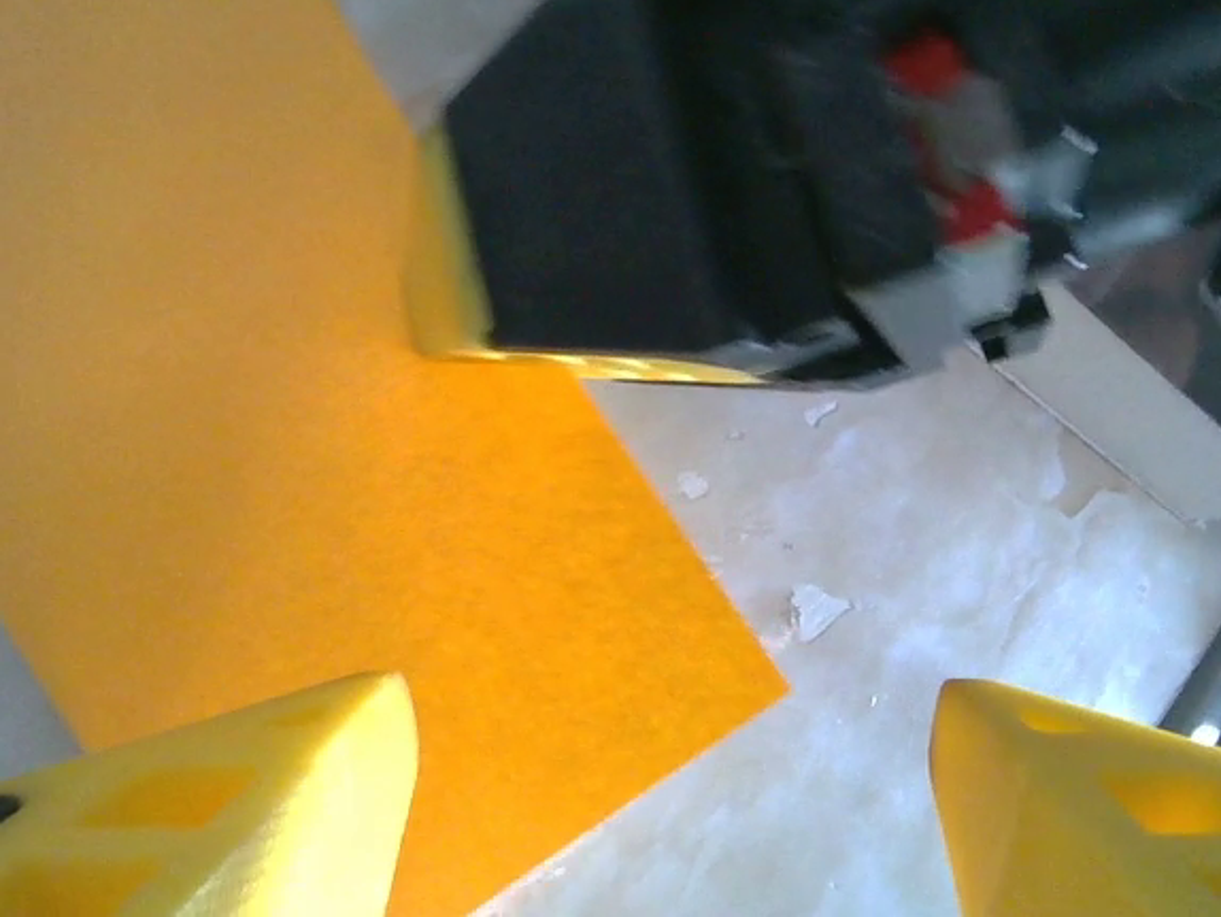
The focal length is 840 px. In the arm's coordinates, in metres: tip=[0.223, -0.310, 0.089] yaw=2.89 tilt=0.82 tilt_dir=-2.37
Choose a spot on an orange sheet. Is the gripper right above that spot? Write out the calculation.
Orange sheet: at (262, 503)
Where the gripper would land: (488, 670)
Offset right in the picture ≈ -0.040 m
Offset up in the picture ≈ 0.030 m
Picture right, in the arm's axes = (cos(yaw), sin(yaw)) = (cos(2.89), sin(2.89)) = (-0.969, 0.249)
Picture up, in the arm's axes = (-sin(yaw), cos(yaw)) = (-0.249, -0.969)
Move = offset right × picture right + offset up × picture up = -0.040 × (-0.969, 0.249) + 0.030 × (-0.249, -0.969) = (0.031, -0.039) m
New position = tip + move = (0.223, -0.310) + (0.031, -0.039) = (0.254, -0.349) m
Distance to move = √(0.031² + (-0.039)²) = 0.050 m
Lined up (within 0.02 m)? 0.050 ≥ 0.02, so no
